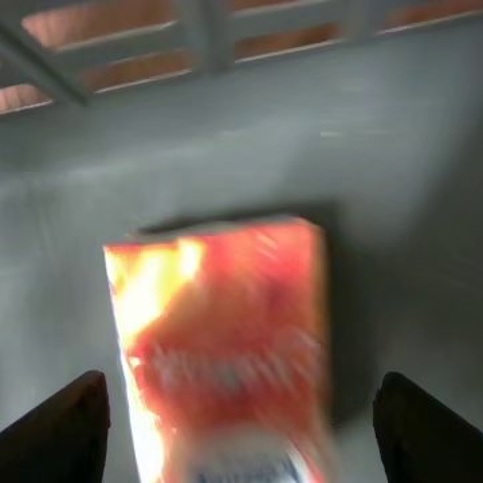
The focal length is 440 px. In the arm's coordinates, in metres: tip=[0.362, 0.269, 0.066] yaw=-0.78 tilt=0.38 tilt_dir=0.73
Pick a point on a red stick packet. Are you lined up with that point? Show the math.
Red stick packet: pixel (218, 293)
Where the gripper would land: (233, 379)
Gap right in the picture ~ -0.004 m
Gap up in the picture ~ 0.021 m
Picture right, in the arm's axes = (cos(yaw), sin(yaw)) = (cos(-0.78), sin(-0.78)) = (0.711, -0.703)
Picture up, in the arm's axes = (-sin(yaw), cos(yaw)) = (0.703, 0.711)
Move = gap right * picture right + gap up * picture up = -0.004 * (0.711, -0.703) + 0.021 * (0.703, 0.711) = (0.012, 0.018) m
Target = tip + move = (0.362, 0.269) + (0.012, 0.018) = (0.374, 0.287) m
Length of the move = sqrt(0.012**2 + 0.018**2) = 0.022 m
Lined up (within 0.02 m)? 0.022 >= 0.02, so no
